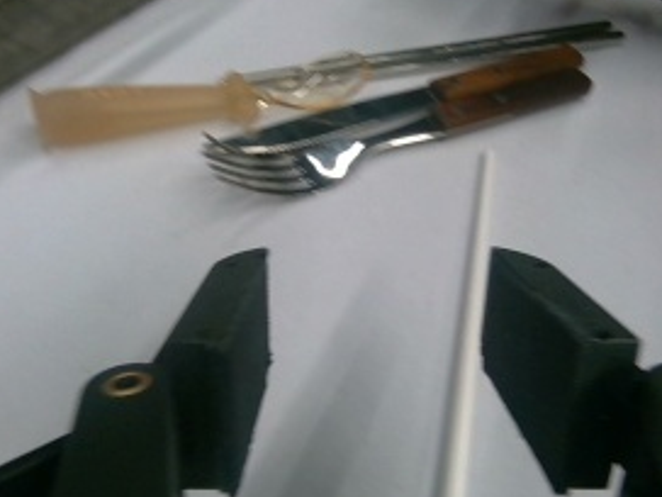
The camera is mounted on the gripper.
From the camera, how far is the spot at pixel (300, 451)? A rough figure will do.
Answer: 0.14 meters
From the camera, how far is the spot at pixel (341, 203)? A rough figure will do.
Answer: 0.19 meters
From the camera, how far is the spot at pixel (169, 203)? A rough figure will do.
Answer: 0.18 meters
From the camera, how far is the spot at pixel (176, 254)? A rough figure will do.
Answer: 0.17 meters
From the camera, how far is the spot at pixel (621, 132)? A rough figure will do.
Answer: 0.26 meters
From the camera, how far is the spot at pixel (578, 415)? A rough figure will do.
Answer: 0.07 meters
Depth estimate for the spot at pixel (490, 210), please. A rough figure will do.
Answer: 0.21 meters
